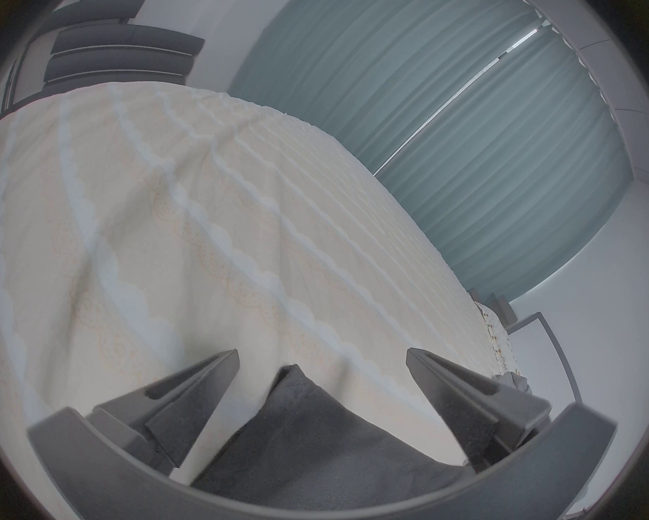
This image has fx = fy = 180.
point (241, 307) vs point (264, 260) closest ... Point (241, 307).
point (370, 369) distance to camera ... 14.4 centimeters.
distance between point (466, 289) and point (370, 369) ... 177.9 centimeters.
sensor-to-point (172, 204) distance ... 11.2 centimeters.
point (383, 122) depth estimate ... 107.9 centimeters.
camera-to-point (466, 289) distance ... 139.7 centimeters.
